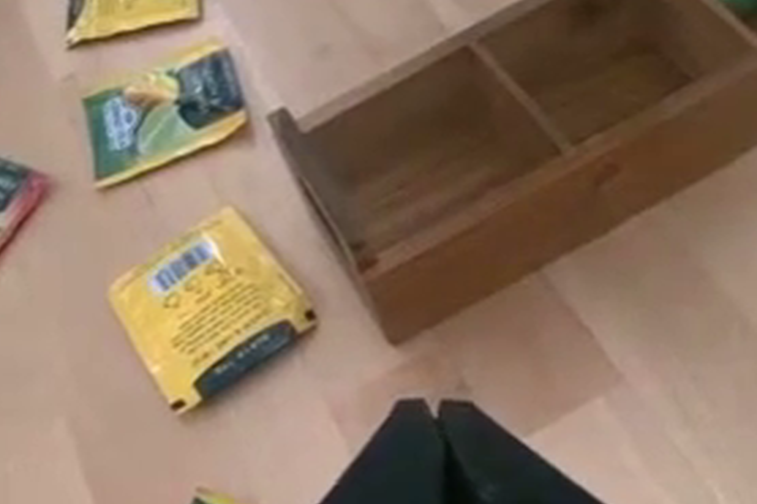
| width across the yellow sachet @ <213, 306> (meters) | 0.07 |
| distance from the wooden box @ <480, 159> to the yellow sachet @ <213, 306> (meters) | 0.12 |
